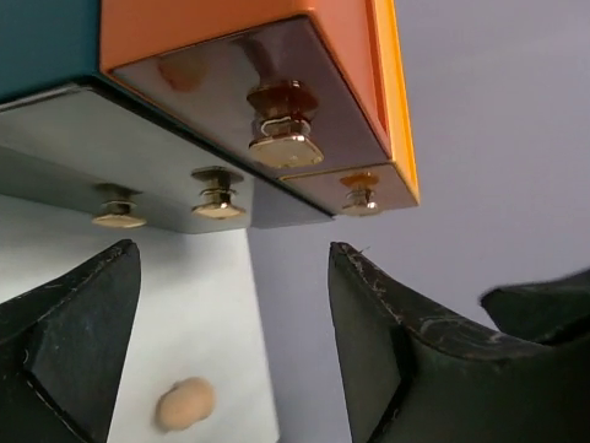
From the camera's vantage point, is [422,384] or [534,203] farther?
[534,203]

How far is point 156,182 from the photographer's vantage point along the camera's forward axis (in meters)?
0.277

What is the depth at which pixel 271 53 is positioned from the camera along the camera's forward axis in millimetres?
146

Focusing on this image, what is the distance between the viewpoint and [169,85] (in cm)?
16.0

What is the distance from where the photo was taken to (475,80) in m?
0.617

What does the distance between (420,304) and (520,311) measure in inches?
7.93

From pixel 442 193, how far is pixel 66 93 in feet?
1.816

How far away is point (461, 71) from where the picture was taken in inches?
24.39

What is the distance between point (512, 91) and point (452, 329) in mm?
602

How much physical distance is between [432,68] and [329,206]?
13.43 inches

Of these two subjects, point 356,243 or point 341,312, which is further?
point 356,243

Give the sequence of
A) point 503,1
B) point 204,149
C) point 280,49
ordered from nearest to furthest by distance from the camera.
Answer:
point 280,49, point 204,149, point 503,1

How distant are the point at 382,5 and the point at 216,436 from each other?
1.438 feet

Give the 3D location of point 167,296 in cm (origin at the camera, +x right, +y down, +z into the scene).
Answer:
(-12.2, 7.1, 45.4)

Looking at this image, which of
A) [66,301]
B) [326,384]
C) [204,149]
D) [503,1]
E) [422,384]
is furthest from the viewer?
[326,384]

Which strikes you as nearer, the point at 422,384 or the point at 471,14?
the point at 422,384

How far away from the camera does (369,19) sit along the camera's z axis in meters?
0.276

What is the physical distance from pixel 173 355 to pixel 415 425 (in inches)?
16.22

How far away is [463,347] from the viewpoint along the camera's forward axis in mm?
71

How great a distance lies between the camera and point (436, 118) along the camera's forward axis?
633mm

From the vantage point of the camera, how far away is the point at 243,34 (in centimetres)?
13.5

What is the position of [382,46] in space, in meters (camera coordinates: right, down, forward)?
(0.053, -0.108, 0.297)

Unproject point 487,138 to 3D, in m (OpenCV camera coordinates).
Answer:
(0.239, -0.105, 0.619)
